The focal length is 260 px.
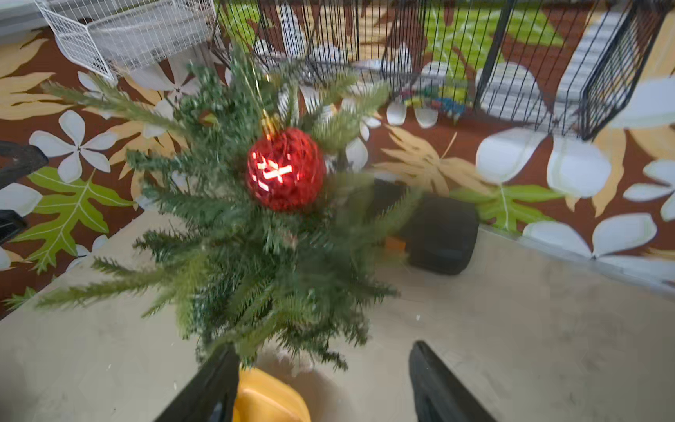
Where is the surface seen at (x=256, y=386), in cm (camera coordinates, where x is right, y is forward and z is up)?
(-11.9, 37.9, -23.7)

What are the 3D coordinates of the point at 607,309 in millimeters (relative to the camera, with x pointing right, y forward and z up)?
(428, 448, -146)

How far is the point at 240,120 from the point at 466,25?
38.2cm

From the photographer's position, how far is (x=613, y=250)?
49.6cm

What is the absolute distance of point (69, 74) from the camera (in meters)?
0.504

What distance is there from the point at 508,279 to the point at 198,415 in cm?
54.6

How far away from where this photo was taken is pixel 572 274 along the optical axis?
1.613 feet

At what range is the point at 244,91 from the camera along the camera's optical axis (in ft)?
0.606

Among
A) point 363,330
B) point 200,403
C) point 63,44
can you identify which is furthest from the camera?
point 63,44

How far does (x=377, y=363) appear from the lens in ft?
1.344

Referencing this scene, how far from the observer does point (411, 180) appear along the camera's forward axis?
0.634 meters

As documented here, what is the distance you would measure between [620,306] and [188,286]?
62.3 centimetres

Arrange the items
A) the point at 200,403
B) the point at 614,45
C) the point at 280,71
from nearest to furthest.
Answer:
1. the point at 200,403
2. the point at 280,71
3. the point at 614,45

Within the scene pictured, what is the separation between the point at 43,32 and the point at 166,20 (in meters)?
0.220

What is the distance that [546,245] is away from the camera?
0.544 m

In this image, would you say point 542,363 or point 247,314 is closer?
point 247,314

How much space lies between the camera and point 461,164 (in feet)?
1.784

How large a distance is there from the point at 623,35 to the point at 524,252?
1.094 feet

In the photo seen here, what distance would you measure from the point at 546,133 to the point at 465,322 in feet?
1.015

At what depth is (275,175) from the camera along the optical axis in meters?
0.166

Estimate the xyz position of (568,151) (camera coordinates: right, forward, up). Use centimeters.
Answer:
(36.3, 43.7, 8.8)

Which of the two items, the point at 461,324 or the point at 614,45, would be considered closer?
the point at 614,45
